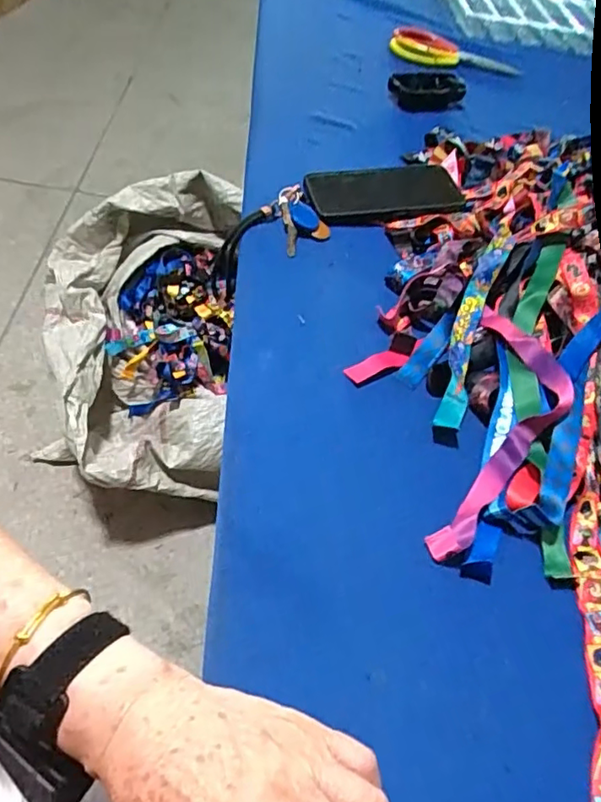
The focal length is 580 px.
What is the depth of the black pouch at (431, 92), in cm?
79.7
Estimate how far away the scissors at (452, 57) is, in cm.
93.3
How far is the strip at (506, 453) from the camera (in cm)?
43.9
